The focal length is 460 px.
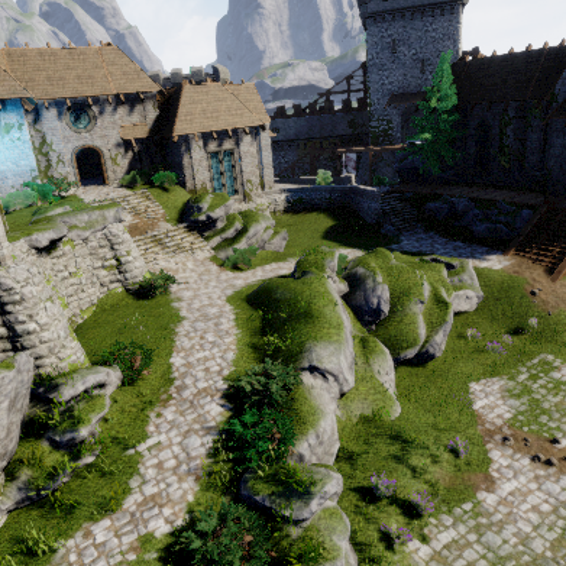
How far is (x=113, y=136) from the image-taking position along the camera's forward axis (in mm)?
30800

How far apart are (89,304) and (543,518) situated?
59.2 ft

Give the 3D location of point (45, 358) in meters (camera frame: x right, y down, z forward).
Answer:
(-7.15, 2.22, 13.86)

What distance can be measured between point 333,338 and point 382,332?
4.71 m

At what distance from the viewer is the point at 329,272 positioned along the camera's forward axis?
21624 millimetres

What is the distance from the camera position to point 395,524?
12.5m

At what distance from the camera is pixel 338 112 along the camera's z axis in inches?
2224

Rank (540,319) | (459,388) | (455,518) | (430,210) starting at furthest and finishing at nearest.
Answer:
(430,210) → (540,319) → (459,388) → (455,518)

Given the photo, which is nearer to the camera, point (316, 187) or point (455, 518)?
point (455, 518)

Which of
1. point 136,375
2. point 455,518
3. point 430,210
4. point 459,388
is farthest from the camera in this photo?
point 430,210

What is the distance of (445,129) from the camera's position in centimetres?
3508

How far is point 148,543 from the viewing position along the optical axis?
1069cm

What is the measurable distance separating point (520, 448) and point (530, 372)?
15.5 feet

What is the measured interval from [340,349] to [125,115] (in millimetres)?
24168

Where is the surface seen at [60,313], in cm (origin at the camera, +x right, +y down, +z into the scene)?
(-706, 92, 1450)

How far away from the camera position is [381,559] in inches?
453

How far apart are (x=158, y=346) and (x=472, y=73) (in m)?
32.2

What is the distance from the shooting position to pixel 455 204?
101ft

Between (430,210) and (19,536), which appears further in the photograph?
(430,210)

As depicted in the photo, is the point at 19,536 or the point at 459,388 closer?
the point at 19,536

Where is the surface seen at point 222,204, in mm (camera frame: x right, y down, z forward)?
(-3777, -4904, 28215)

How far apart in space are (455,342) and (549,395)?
4.56 metres

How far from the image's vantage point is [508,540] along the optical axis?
12471 millimetres
